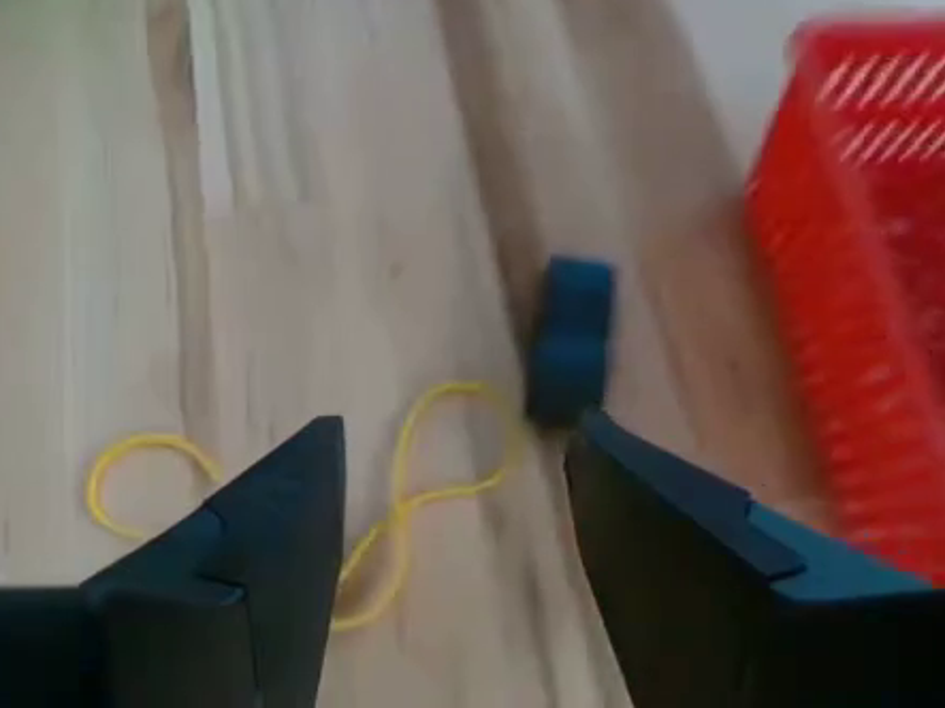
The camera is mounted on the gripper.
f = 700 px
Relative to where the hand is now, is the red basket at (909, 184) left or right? right
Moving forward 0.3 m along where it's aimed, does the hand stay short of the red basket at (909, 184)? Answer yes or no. No.
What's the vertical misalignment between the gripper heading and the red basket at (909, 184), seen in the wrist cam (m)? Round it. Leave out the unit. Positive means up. 0.02
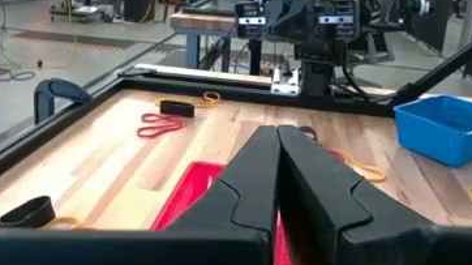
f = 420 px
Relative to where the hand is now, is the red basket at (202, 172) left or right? left
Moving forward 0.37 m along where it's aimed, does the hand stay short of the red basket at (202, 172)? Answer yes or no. No.
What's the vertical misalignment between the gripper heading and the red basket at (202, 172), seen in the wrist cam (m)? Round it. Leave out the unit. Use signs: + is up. -0.18
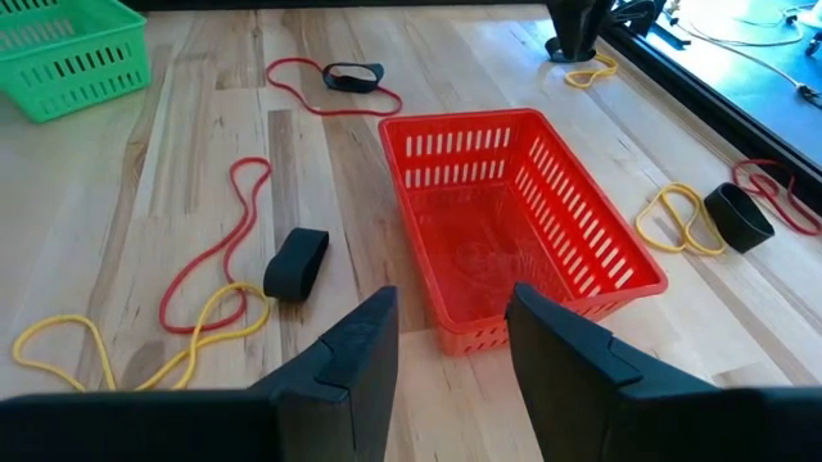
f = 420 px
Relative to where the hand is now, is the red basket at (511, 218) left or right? right
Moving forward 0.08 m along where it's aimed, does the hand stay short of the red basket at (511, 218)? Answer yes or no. Yes.
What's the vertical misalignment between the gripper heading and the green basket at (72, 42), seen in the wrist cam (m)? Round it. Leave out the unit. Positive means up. 0.08
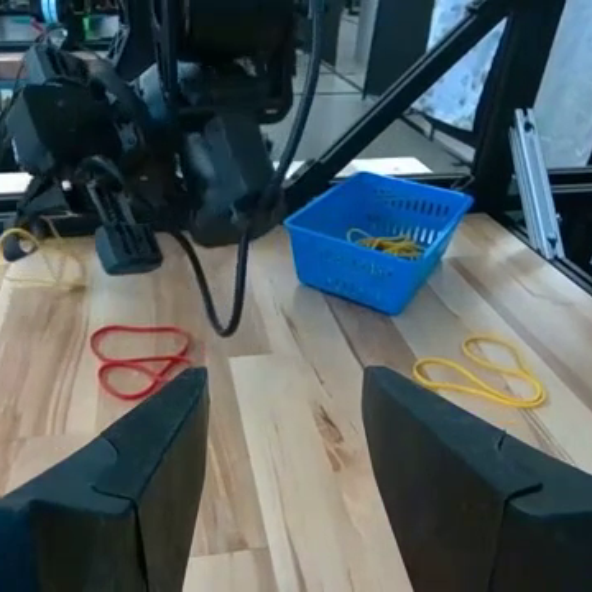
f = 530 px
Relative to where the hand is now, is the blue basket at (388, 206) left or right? right
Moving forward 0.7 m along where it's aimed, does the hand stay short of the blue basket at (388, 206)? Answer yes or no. No.
